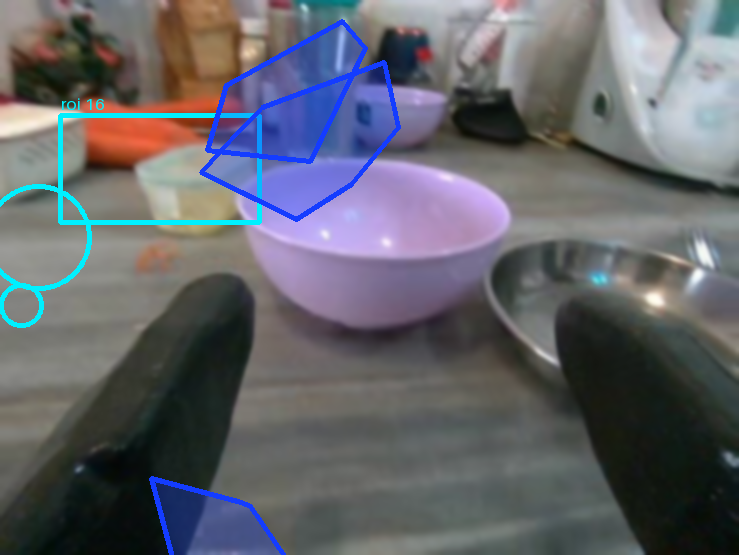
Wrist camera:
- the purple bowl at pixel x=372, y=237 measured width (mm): 117
